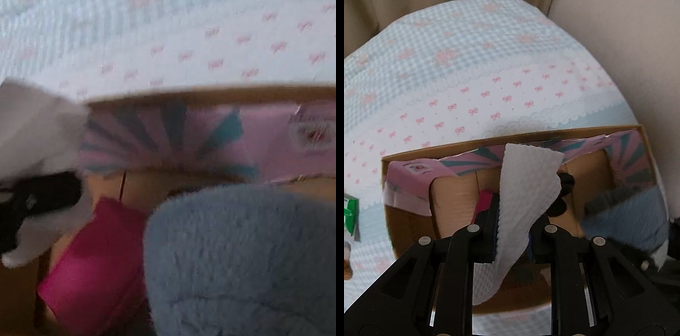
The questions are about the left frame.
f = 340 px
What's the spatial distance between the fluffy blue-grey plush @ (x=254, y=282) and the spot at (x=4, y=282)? 26.9 centimeters.
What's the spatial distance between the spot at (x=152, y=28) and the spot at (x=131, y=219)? 24.6 centimeters.
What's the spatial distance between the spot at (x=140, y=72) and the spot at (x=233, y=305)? 32.3 centimeters.
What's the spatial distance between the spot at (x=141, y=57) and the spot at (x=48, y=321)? 29.0 centimeters.
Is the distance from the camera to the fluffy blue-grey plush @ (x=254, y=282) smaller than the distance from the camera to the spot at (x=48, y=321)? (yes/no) Yes.
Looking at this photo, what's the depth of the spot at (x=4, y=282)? 27.5 centimeters.
